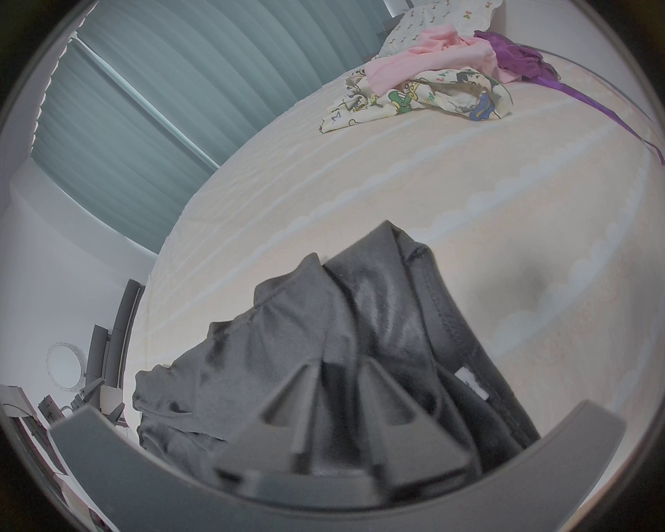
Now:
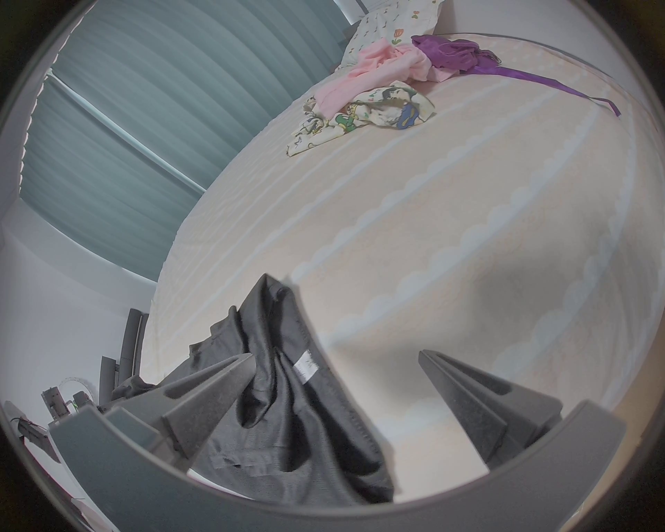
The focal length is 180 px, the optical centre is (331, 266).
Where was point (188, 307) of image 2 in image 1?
[182, 292]
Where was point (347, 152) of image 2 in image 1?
[405, 134]
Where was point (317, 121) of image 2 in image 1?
[360, 98]
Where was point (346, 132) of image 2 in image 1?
[399, 113]
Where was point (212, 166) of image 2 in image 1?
[229, 142]
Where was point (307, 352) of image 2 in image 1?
moved
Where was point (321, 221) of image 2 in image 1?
[374, 212]
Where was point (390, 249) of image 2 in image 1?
[488, 273]
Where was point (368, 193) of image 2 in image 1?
[444, 186]
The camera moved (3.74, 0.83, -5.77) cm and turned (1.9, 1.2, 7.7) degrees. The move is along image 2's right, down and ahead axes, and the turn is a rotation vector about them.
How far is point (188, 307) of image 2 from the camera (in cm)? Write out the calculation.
In image 1: (182, 292)
Lens distortion: too large to triangulate
Depth by eye ≈ 34.3 cm
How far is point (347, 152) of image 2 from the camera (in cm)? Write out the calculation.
In image 1: (405, 134)
Lens distortion: too large to triangulate
Depth by eye ≈ 23.3 cm
